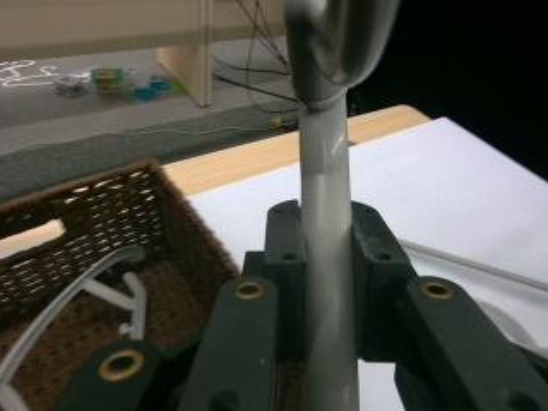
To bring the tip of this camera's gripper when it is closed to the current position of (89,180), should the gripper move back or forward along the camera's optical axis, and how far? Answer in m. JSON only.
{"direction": "forward", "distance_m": 0.206}

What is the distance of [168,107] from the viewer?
6.042 feet

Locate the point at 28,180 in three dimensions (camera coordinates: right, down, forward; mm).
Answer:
(-897, -91, 1387)

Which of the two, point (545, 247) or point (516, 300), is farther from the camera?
point (545, 247)

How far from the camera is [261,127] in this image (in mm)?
1805

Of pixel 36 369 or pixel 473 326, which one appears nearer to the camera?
pixel 473 326

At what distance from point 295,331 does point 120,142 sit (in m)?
1.678

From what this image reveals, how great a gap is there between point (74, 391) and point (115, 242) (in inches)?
13.61

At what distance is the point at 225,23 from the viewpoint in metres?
1.626

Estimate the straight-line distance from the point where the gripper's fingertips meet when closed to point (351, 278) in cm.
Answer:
2.5

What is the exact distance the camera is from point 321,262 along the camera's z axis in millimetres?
92

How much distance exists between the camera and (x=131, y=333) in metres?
0.336

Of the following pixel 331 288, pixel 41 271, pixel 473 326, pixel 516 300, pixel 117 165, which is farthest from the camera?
pixel 117 165

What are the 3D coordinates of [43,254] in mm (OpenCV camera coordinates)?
(-202, 43, 332)

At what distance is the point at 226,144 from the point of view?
5.478ft

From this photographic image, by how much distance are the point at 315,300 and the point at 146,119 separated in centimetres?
180.9

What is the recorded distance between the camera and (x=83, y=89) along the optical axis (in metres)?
1.855

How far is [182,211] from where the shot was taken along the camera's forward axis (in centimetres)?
31.9

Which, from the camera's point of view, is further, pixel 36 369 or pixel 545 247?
pixel 545 247

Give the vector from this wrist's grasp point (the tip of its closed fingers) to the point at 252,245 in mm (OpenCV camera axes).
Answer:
(-39, 40, 332)

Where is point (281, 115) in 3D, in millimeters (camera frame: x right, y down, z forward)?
(41, -459, 1900)

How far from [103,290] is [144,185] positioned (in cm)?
10.1

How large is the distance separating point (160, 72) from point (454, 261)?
193.9 centimetres

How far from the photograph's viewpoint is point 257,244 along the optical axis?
448mm

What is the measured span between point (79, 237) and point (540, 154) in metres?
1.149

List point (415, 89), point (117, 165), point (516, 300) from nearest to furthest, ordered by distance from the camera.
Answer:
1. point (516, 300)
2. point (415, 89)
3. point (117, 165)

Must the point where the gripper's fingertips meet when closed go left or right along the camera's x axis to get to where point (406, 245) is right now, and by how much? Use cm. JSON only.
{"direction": "right", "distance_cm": 15.5}
